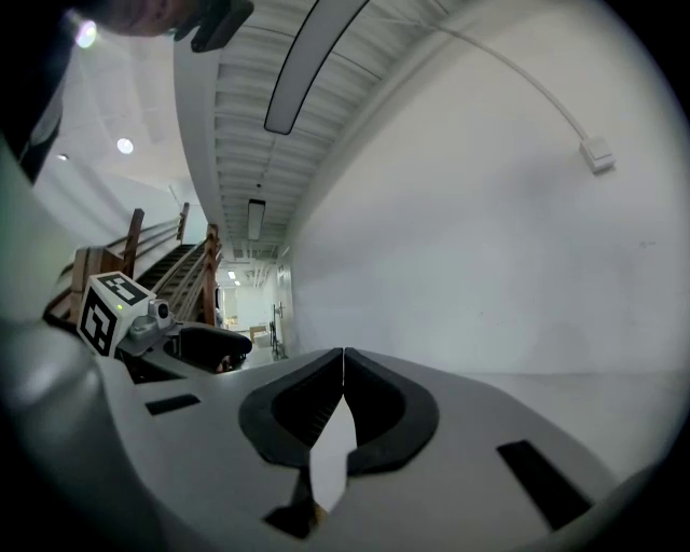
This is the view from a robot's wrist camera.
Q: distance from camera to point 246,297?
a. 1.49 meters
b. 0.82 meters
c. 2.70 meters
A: c.
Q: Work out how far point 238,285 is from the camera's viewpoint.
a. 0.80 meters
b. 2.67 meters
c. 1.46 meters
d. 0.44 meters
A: b.
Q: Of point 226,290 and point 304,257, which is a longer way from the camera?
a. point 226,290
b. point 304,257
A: a.
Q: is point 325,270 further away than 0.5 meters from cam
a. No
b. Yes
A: b.
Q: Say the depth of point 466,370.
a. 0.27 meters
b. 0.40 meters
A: b.
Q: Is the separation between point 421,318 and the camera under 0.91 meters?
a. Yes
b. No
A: a.
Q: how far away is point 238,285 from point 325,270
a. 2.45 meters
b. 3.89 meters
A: a.
